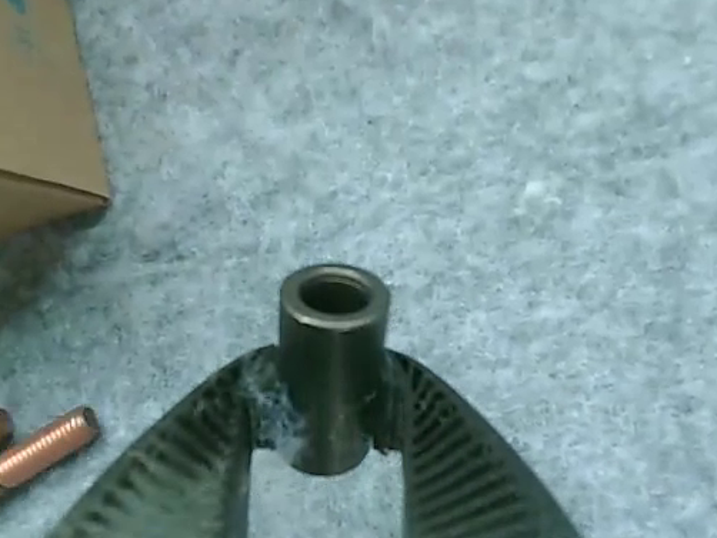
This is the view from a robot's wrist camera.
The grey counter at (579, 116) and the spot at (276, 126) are 75 mm apart.
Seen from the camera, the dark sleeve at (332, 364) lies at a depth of 101 mm.
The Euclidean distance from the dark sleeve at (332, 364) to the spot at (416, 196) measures 69 mm.
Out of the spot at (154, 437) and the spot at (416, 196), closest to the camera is the spot at (154, 437).
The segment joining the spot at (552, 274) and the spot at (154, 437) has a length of 97 mm.
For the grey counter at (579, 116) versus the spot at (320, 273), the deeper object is the grey counter at (579, 116).
